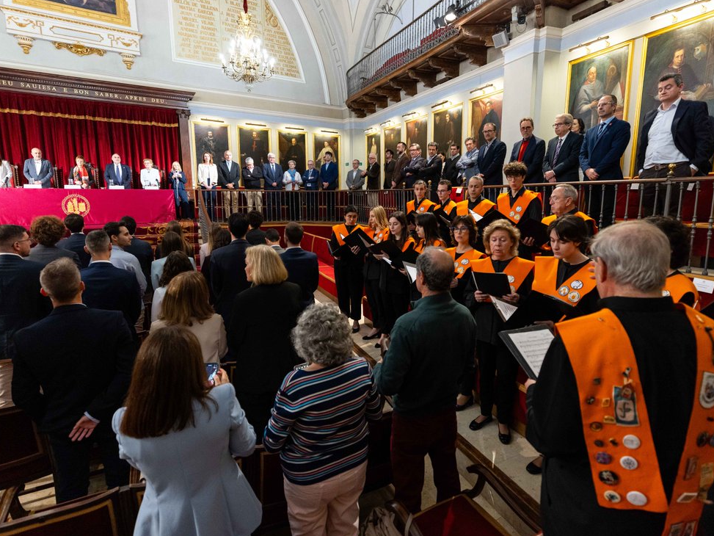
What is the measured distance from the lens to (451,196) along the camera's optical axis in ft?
23.5

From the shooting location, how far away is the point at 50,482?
9.62ft

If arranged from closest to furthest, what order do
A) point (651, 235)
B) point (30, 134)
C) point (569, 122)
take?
point (651, 235), point (569, 122), point (30, 134)

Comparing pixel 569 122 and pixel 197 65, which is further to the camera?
pixel 197 65

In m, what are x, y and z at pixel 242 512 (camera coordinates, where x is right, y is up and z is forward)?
(-0.45, -0.98, 1.64)

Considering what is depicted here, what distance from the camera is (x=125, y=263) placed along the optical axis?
155 inches

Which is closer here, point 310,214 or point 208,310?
point 208,310

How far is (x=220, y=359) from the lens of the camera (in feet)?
8.94

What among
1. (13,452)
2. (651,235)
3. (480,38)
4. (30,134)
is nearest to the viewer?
(651,235)

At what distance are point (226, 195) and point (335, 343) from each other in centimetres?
1177

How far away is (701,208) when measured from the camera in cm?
503

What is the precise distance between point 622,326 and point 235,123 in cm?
1471

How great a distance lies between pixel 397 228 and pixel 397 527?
11.0 ft

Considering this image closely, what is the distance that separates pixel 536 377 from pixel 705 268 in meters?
3.73

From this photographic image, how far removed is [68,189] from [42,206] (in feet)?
1.76

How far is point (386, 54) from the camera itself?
1343cm

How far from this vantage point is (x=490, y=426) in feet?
10.5

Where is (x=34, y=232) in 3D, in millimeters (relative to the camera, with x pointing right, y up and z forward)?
(-2710, 303, 3554)

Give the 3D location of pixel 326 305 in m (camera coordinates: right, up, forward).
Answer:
(-0.14, -0.17, 1.85)

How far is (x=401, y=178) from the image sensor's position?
33.0 ft

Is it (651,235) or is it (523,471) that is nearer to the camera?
(651,235)

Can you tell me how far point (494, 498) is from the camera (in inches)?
98.8

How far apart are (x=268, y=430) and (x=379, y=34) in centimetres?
1554
